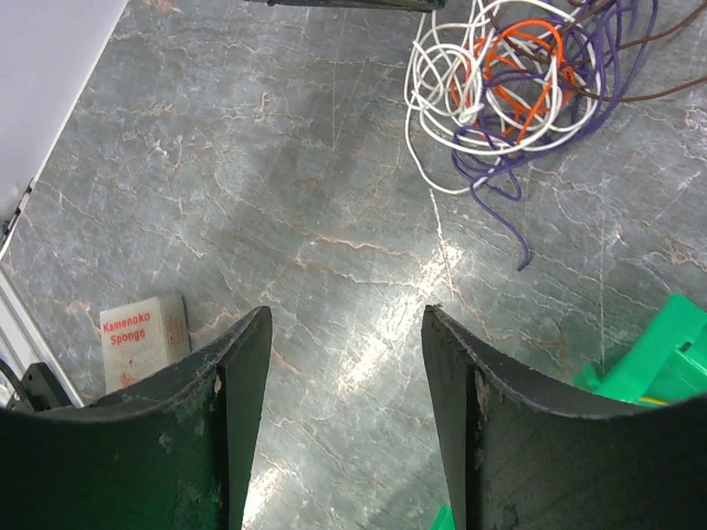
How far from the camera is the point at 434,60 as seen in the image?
26.4 cm

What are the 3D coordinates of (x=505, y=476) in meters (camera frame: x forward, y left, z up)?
(0.073, -0.026, -0.036)

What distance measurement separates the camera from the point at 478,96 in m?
0.245

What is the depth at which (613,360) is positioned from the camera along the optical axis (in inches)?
8.58

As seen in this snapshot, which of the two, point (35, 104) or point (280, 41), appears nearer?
point (280, 41)

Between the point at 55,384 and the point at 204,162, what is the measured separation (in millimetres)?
258

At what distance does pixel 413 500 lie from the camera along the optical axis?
258mm

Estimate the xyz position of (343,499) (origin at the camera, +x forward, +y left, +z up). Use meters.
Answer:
(0.277, 0.006, -0.151)

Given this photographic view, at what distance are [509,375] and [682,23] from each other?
0.231 meters

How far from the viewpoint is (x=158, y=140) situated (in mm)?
366

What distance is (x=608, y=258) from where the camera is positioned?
221 millimetres

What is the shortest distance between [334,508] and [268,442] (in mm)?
62

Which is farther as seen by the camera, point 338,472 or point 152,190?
point 152,190

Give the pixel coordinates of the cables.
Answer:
[508,88]

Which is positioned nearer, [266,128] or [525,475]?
[525,475]

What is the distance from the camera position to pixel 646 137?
0.217 meters

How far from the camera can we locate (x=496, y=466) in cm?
7.7

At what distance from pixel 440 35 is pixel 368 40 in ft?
0.161
